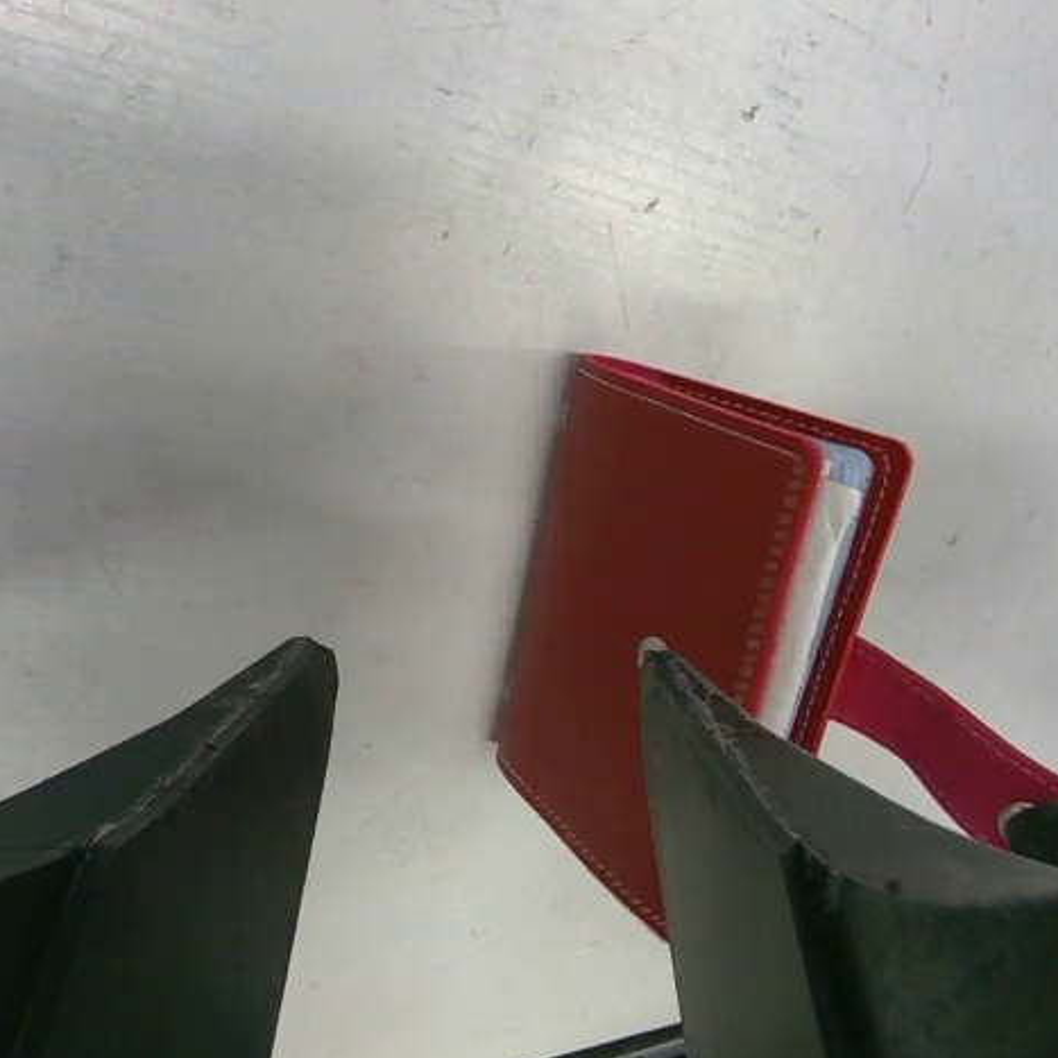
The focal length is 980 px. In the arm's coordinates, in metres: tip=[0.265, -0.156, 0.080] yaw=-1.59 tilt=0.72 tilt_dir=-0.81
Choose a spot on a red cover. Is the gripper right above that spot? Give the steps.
Red cover: at (685, 479)
Going straight down, the gripper lands at: (308, 514)
Error right in the picture ≈ 0.061 m
Error up in the picture ≈ 0.011 m
Picture right, in the arm's axes = (cos(yaw), sin(yaw)) = (cos(-1.59), sin(-1.59)) = (-0.019, -1.000)
Picture up, in the arm's axes = (-sin(yaw), cos(yaw)) = (1.000, -0.019)
Move = error right · picture right + error up · picture up = 0.061 · (-0.019, -1.000) + 0.011 · (1.000, -0.019) = (0.010, -0.061) m
Target = tip + move = (0.265, -0.156) + (0.010, -0.061) = (0.275, -0.217) m
Distance to move = √(0.010² + (-0.061)²) = 0.062 m
Lined up (within 0.02 m)? 0.062 ≥ 0.02, so no
